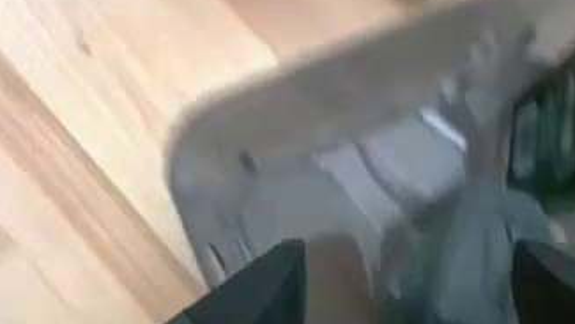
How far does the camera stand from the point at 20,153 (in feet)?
0.93

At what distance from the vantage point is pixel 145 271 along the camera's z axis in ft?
0.89

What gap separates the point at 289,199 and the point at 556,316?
189mm

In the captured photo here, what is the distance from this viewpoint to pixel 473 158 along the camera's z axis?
270mm

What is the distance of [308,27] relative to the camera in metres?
0.29

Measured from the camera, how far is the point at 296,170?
27.5 centimetres

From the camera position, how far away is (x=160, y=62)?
0.29 meters

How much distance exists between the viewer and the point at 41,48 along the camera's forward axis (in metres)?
0.29

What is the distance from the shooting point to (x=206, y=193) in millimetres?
275

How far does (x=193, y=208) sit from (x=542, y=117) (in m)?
0.16

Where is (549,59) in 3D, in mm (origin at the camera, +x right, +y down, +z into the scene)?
(136, -53, 279)

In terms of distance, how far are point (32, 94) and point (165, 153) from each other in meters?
0.07

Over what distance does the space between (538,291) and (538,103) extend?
16.2 centimetres

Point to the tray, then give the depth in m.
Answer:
[333, 183], 0.273 m

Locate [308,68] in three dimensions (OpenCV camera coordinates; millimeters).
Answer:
(11, -47, 284)

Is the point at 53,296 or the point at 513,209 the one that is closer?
the point at 513,209
